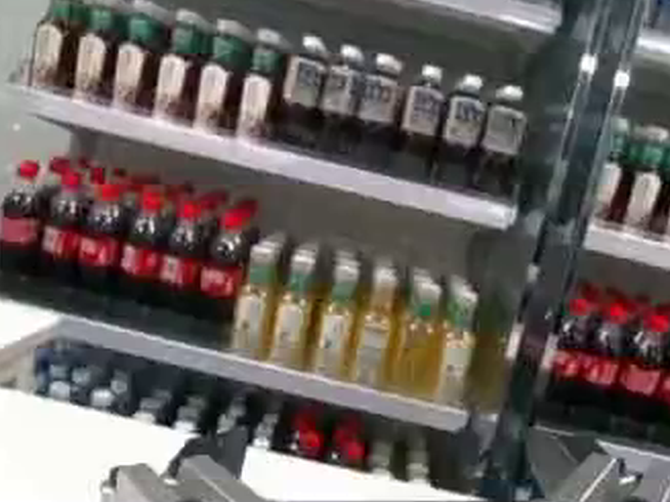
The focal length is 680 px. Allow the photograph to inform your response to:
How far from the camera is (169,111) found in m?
1.19

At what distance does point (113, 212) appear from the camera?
3.842 ft

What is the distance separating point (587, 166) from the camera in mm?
1044

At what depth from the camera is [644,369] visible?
1.18 metres

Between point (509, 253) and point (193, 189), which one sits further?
point (193, 189)

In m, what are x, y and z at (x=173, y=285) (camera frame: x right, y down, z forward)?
(-0.277, 0.060, 1.167)

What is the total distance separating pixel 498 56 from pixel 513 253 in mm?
474

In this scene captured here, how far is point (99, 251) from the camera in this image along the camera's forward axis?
116.3 cm

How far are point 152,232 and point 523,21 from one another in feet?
2.43

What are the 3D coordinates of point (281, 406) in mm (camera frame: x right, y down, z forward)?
(-106, 311, 1341)

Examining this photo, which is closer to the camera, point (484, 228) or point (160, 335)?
point (160, 335)

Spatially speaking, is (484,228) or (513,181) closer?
(513,181)

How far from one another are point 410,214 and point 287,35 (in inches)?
18.06

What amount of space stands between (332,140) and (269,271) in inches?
10.17

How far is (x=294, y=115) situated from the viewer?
3.938ft

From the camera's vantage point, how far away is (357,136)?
1214mm

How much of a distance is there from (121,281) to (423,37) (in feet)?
2.54

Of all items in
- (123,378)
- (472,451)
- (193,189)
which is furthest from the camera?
(193,189)

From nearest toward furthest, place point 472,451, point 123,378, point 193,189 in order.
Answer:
point 472,451 → point 123,378 → point 193,189

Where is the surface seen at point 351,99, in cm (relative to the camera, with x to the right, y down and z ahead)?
(2.9, -26.3, 118.7)

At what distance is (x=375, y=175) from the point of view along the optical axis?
1.16 metres

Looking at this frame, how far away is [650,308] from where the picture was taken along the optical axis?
126.8cm

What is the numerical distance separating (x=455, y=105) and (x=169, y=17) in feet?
1.71
